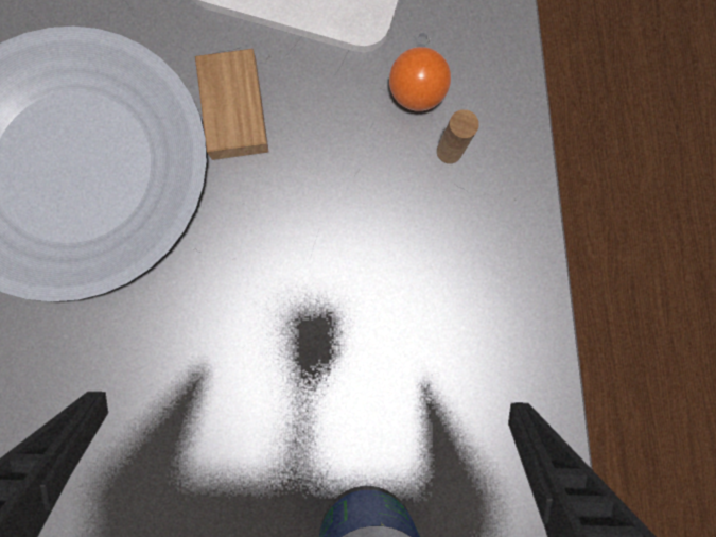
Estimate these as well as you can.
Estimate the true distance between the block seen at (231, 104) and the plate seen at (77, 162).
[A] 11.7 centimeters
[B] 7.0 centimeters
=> [A]
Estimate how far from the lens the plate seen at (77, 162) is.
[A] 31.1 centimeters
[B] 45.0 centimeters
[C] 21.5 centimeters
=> [B]
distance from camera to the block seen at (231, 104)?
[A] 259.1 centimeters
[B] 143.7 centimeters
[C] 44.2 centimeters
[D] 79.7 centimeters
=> [C]
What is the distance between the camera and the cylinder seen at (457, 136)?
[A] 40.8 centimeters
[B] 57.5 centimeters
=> [A]
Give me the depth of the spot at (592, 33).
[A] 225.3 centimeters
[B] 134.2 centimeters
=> [B]
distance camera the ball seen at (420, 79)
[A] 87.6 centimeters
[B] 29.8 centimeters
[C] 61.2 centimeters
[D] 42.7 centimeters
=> [D]
